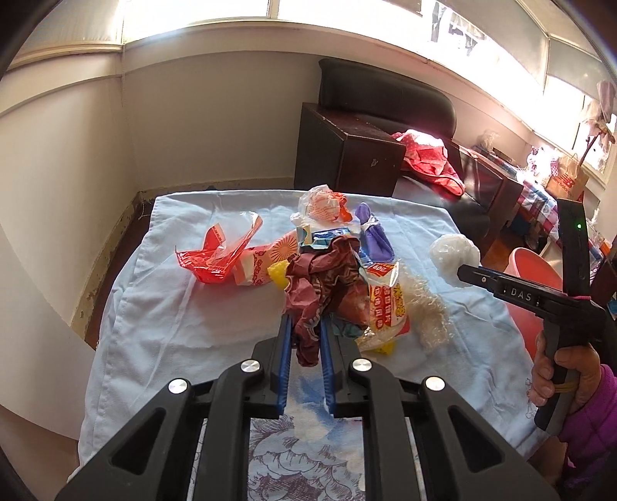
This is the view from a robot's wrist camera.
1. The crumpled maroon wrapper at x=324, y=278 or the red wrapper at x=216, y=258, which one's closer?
crumpled maroon wrapper
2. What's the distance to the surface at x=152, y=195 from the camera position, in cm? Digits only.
115.1
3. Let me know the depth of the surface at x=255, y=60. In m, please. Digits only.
0.780
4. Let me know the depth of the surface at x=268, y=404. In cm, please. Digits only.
6.3
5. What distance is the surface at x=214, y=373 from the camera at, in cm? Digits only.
17.4
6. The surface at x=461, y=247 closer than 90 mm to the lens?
No
